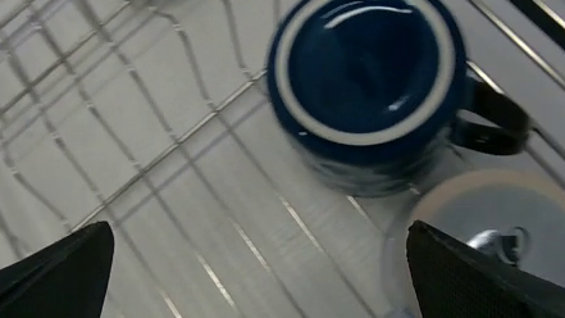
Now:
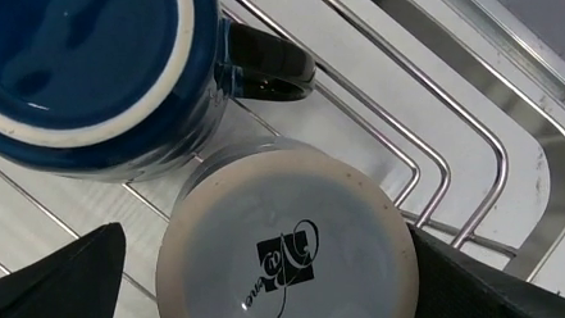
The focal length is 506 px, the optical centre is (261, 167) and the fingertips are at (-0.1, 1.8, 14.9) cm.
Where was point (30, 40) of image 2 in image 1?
[335, 73]
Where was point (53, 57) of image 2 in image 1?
[346, 86]
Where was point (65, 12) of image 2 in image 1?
[361, 58]
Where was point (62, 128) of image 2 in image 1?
[342, 131]
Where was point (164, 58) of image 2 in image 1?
[423, 98]
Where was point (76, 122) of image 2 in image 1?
[352, 129]
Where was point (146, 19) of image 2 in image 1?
[416, 71]
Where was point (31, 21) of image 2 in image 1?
[339, 61]
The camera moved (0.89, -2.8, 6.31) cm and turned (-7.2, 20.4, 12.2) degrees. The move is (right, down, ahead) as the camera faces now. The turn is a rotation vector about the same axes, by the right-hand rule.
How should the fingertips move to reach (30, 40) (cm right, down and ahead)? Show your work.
Match in image 1: (335, 73)
Lens distortion: small
With the camera's turn undone = (335, 73) rotated by (7.2, -20.4, -12.2) degrees = (123, 8)
Disparity in x = 123 - 30 = 93 px
Pixels from centre = 123 - 261 = -138 px
Depth = (focal length · move right - pixels from centre · move ahead) / disparity = (506 · 0.89 - (-138) · 6.31) / 93 = (450.34 - (-870.78)) / 93 = 1321.12 / 93 = 14.2 cm
Right of the camera = (x - centre x) · depth / focal length = (30 - 261) · 14.2 / 506 = -6.5 cm
Down from the camera = (y - centre y) · depth / focal length = (40 - 167) · 14.2 / 506 = -3.6 cm
Offset = (right, down, depth) - fingertips = (-6.5, -3.6, 14.2) - (-0.1, 1.8, 14.9) = (-6.4, -5.4, -0.7) cm
Between the fingers? no
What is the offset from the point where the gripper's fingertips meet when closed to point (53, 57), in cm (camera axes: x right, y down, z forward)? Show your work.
Match in image 1: (346, 86)
Lens distortion: small
With the camera's turn undone = (346, 86) rotated by (7.2, -20.4, -12.2) degrees = (138, 20)
Disparity in x = 138 - 53 = 85 px
Pixels from centre = 138 - 261 = -123 px
Depth = (focal length · move right - pixels from centre · move ahead) / disparity = (506 · 0.89 - (-123) · 6.31) / 85 = (450.34 - (-776.13)) / 85 = 1226.47 / 85 = 14.4 cm
Right of the camera = (x - centre x) · depth / focal length = (53 - 261) · 14.4 / 506 = -5.9 cm
Down from the camera = (y - centre y) · depth / focal length = (57 - 167) · 14.4 / 506 = -3.1 cm
Offset = (right, down, depth) - fingertips = (-5.9, -3.1, 14.4) - (-0.1, 1.8, 14.9) = (-5.8, -4.9, -0.5) cm
Between the fingers? no
